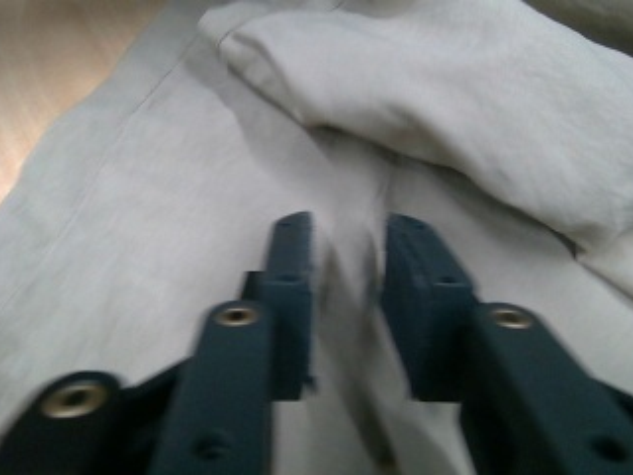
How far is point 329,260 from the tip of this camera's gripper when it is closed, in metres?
0.012

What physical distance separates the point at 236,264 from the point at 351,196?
0.137ft

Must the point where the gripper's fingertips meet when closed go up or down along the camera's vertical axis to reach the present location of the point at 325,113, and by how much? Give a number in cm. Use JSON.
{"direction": "up", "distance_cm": 4.7}

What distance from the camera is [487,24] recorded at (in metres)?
0.146

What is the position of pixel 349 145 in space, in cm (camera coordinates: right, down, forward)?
(1.2, -3.3, 15.4)

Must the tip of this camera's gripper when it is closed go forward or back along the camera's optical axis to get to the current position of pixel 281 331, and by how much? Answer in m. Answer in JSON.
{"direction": "back", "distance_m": 0.036}

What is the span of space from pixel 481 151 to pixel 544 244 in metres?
0.032

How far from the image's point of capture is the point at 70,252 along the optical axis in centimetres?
13.3

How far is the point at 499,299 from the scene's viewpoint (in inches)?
4.48

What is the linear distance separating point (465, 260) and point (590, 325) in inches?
1.34

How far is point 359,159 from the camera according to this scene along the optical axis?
0.490ft

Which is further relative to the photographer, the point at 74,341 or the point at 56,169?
the point at 56,169

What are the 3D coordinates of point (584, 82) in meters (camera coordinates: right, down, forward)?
(0.079, -0.046, 0.126)

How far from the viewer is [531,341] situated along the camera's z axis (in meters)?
0.065

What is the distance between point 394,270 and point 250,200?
0.221ft

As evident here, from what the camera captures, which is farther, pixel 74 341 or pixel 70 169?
pixel 70 169

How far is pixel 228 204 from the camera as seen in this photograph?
0.143 m

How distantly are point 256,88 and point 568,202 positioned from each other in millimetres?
117

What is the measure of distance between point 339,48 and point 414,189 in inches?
2.28

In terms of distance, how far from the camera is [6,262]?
0.132 metres

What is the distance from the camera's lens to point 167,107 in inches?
6.81

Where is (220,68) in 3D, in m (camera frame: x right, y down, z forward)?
(-0.040, -0.071, 0.180)

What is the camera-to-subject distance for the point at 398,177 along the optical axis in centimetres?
14.5

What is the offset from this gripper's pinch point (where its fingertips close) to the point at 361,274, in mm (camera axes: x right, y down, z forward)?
(4, 4, 5)
